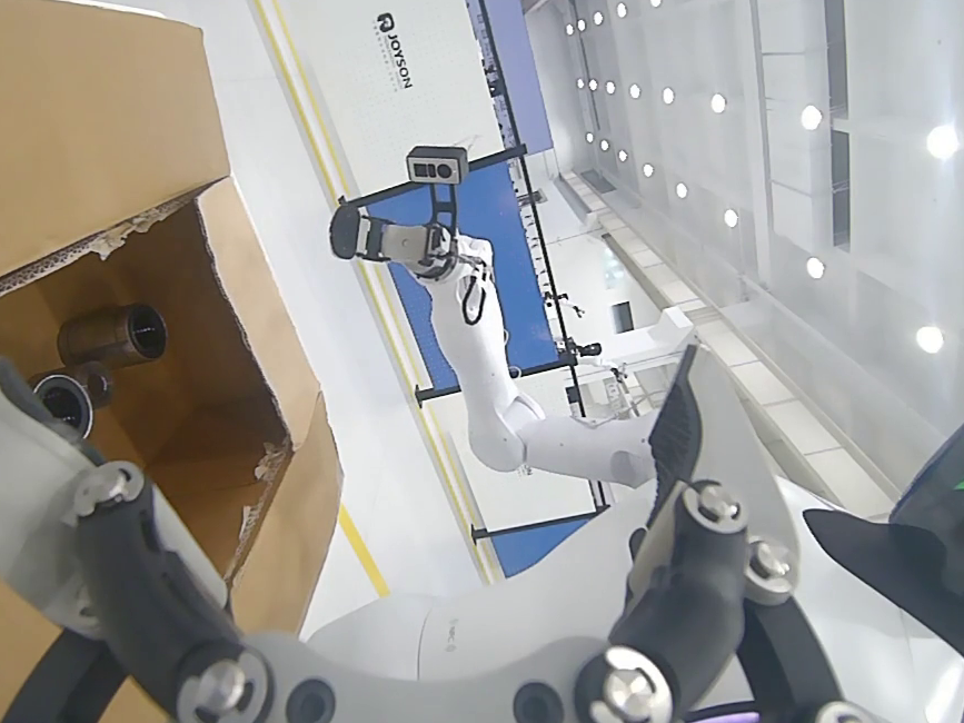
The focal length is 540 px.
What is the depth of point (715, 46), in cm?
614.7
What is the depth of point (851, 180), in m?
5.023
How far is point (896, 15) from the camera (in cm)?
412.4
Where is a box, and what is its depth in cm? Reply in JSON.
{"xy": [56, 149], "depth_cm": 25.8}
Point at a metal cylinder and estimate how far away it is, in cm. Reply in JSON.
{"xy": [116, 336], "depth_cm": 41.8}
